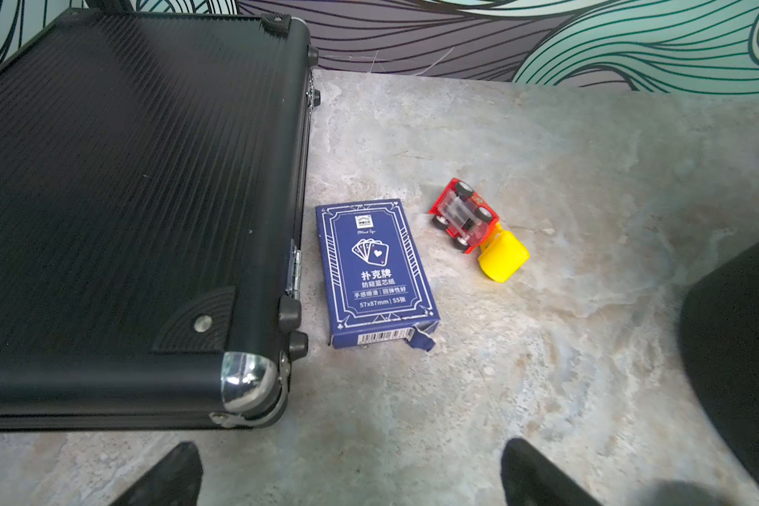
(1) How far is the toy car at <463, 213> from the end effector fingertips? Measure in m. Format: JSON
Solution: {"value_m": 0.161}
